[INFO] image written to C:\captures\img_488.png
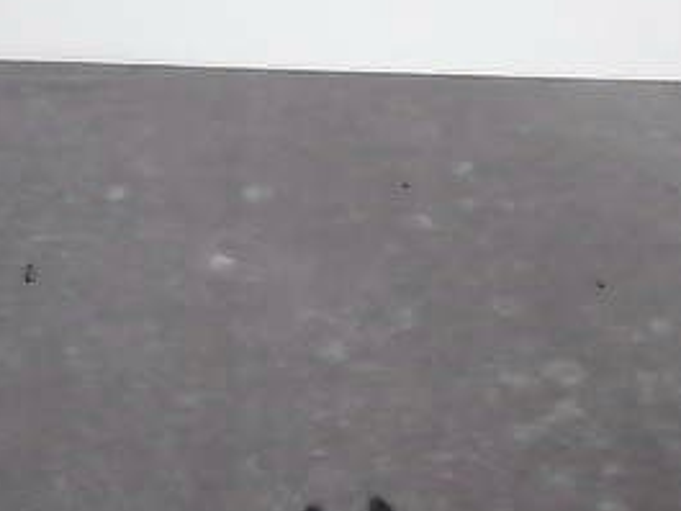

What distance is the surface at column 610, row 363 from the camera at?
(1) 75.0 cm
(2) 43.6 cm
2
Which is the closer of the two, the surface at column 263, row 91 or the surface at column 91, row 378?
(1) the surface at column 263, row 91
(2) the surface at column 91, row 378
2
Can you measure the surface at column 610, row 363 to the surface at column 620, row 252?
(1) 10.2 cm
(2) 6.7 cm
1
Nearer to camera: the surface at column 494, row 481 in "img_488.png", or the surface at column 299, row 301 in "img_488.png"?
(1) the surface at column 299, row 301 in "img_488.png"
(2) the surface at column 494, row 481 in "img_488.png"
2
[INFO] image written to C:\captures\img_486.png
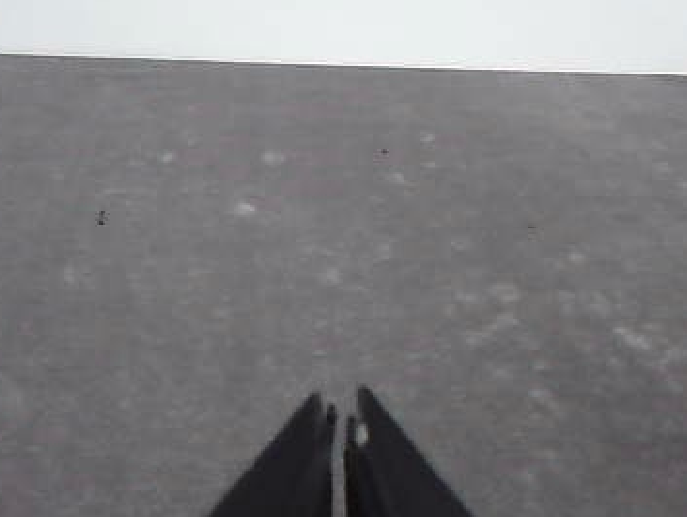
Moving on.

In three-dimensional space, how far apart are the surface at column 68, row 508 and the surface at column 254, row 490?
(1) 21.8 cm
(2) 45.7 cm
1
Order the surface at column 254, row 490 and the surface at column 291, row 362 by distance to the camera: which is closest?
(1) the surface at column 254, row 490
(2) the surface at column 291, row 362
1
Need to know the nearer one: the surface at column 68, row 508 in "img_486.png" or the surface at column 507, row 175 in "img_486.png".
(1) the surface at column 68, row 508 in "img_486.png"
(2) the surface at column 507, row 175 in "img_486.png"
1
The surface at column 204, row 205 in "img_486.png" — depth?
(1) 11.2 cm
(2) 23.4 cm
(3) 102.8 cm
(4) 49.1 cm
4
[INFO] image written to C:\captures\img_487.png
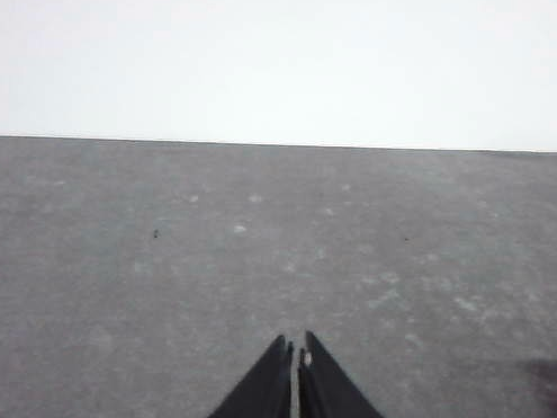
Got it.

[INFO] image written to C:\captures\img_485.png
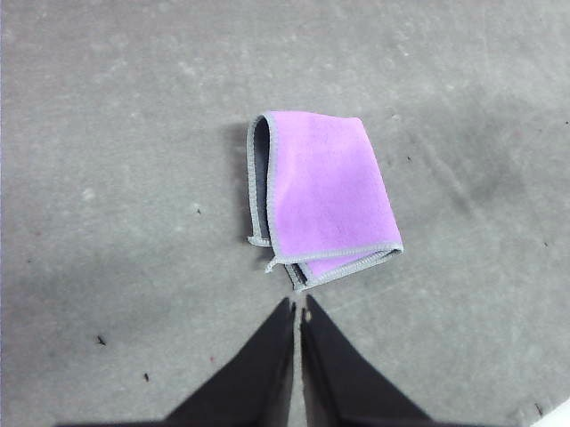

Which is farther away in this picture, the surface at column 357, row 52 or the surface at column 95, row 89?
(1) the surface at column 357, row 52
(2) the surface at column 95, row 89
1
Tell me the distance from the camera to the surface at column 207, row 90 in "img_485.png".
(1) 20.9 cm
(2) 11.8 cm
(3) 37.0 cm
3
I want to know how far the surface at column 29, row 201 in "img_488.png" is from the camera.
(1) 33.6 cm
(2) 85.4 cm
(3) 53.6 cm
3
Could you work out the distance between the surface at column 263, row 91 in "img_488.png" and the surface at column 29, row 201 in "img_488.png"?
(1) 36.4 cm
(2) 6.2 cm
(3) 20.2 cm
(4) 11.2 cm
3
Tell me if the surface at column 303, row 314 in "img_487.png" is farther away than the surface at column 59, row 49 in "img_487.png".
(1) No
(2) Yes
1
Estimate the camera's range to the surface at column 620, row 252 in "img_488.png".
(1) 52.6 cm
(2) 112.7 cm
1
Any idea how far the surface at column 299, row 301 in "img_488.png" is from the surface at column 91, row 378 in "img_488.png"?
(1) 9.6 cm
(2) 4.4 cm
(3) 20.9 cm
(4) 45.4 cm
1
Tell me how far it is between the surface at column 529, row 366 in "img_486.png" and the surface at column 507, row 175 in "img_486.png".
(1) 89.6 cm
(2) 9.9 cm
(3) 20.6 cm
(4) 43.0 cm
3
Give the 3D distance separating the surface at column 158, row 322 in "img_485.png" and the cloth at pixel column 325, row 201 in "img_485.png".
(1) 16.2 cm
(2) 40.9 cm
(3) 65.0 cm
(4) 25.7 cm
1
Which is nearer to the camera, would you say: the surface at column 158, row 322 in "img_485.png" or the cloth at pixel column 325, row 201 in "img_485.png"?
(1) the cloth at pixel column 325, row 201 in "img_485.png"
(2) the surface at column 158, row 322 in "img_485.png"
2
